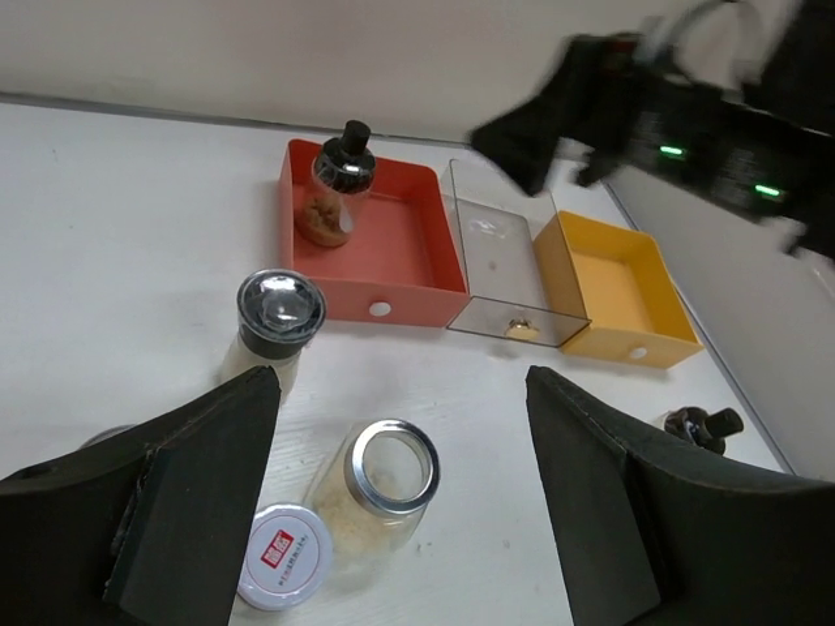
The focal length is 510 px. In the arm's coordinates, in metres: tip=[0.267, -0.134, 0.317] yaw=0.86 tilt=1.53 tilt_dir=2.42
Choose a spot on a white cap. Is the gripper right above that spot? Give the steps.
White cap: pixel (288, 561)
Spot straight below the gripper: (276, 539)
Gap right in the image ≈ 0.009 m
Gap up in the image ≈ -0.011 m
Image right, in the arm's axes = (cos(yaw), sin(yaw)) = (cos(0.86), sin(0.86)) = (0.652, 0.758)
Image up, in the arm's axes = (-sin(yaw), cos(yaw)) = (-0.758, 0.652)
Move = gap right · image right + gap up · image up = 0.009 · (0.652, 0.758) + (-0.011) · (-0.758, 0.652) = (0.014, 0.000) m
New position = tip + move = (0.267, -0.134) + (0.014, 0.000) = (0.281, -0.134) m
Distance to move = √(0.014² + 0.000²) = 0.014 m
Lined up (within 0.02 m)? 0.014 < 0.02, so yes
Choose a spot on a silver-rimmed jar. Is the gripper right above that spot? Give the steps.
Silver-rimmed jar: pixel (372, 492)
Spot straight below the gripper: (276, 539)
Gap right in the image ≈ 0.056 m
Gap up in the image ≈ 0.033 m
Image right, in the arm's axes = (cos(yaw), sin(yaw)) = (cos(0.86), sin(0.86)) = (0.652, 0.758)
Image up, in the arm's axes = (-sin(yaw), cos(yaw)) = (-0.758, 0.652)
Move = gap right · image right + gap up · image up = 0.056 · (0.652, 0.758) + 0.033 · (-0.758, 0.652) = (0.011, 0.064) m
New position = tip + move = (0.267, -0.134) + (0.011, 0.064) = (0.278, -0.070) m
Distance to move = √(0.011² + 0.064²) = 0.065 m
Lined up (within 0.02 m)? 0.065 ≥ 0.02, so no
